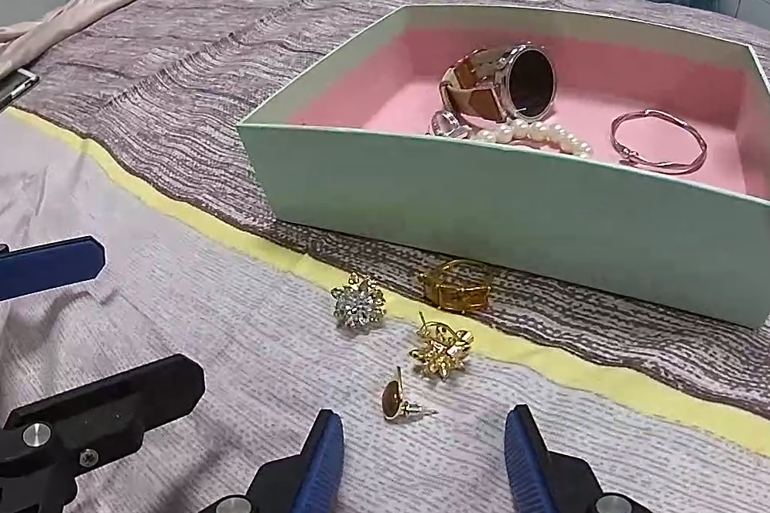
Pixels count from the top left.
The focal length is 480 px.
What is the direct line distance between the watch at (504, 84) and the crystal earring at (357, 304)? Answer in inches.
roughly 5.0 inches
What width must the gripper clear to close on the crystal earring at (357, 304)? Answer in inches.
Maybe 0.7 inches.
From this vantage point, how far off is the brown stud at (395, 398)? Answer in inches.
The camera is 5.3 inches from the brown stud at (395, 398).
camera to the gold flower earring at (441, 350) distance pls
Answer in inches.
Close to 5.6 inches.
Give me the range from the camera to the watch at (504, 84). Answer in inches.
Close to 8.0 inches.
